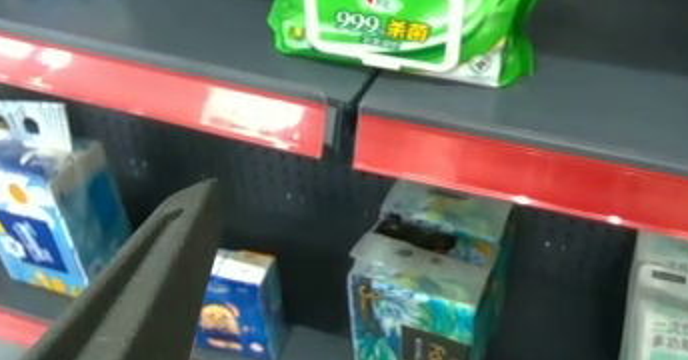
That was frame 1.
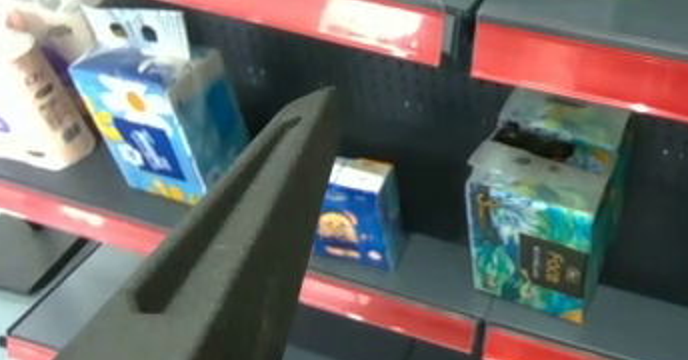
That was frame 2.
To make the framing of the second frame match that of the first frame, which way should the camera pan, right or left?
right
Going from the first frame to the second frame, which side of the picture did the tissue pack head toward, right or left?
right
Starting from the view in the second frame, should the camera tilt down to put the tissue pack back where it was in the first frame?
no
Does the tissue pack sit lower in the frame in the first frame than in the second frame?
yes
